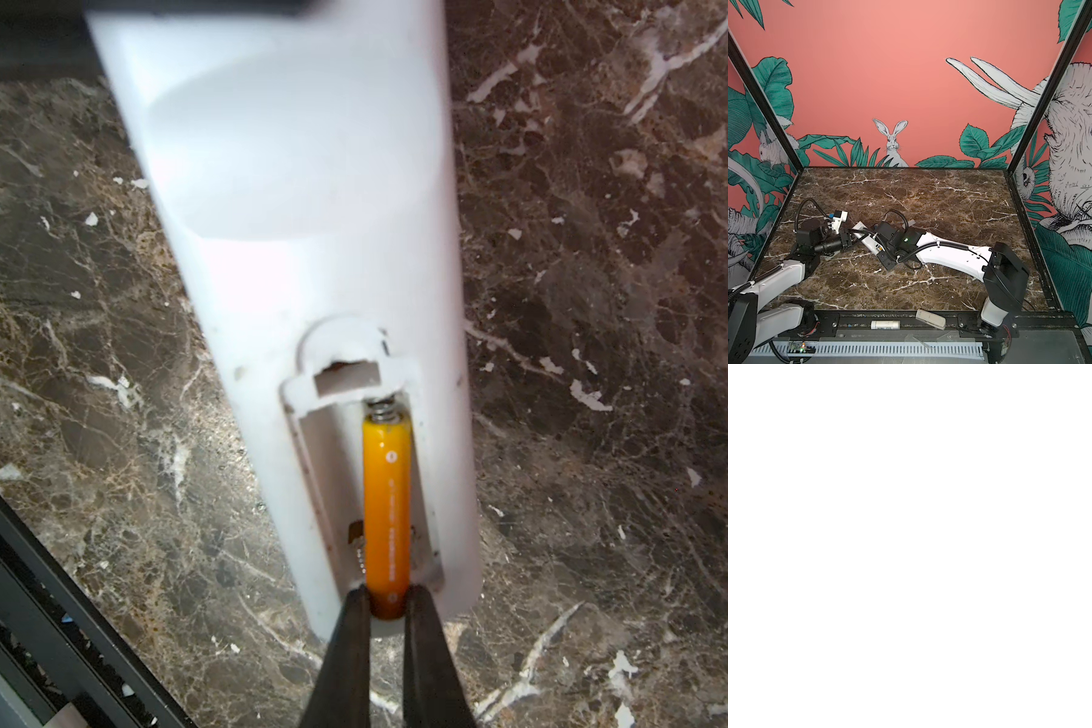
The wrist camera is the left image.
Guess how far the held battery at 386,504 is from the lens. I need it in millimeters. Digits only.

84

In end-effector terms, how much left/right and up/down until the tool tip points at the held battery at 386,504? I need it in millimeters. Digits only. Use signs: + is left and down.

-2, -28

